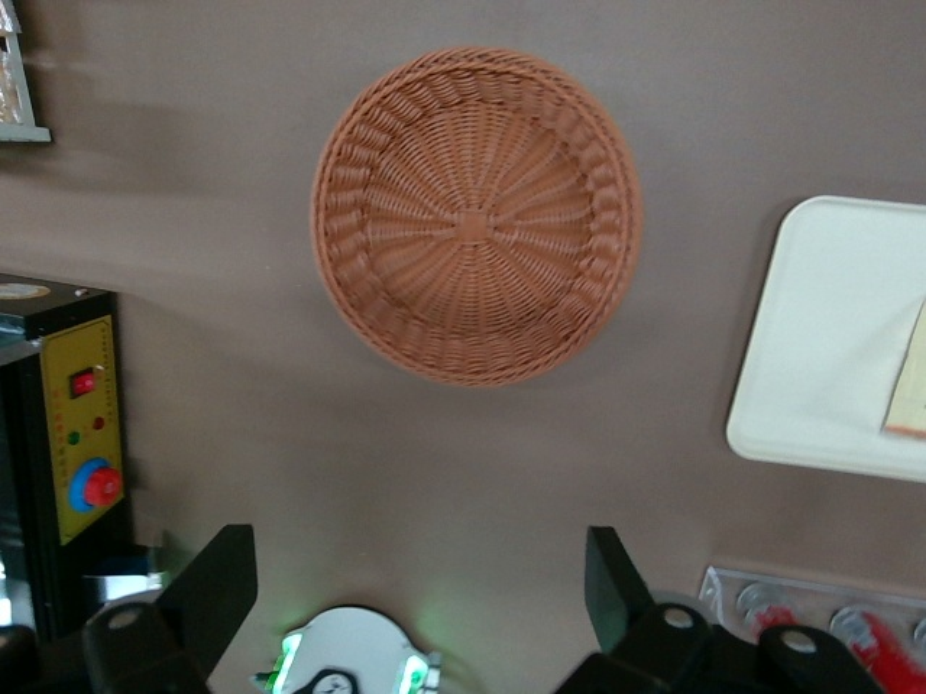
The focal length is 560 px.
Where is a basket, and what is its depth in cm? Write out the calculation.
Location: (478, 210)
Opposite edges: (477, 48), (477, 385)
Size in pixels = 385 - 48 = 337 px
True size ≈ 29.2 cm
Depth = focal length · true size / size in pixels = 560 · 29.2 / 337 = 48.5 cm
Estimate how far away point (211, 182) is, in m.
0.562
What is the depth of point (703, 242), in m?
0.531
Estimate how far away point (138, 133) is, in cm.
55.5
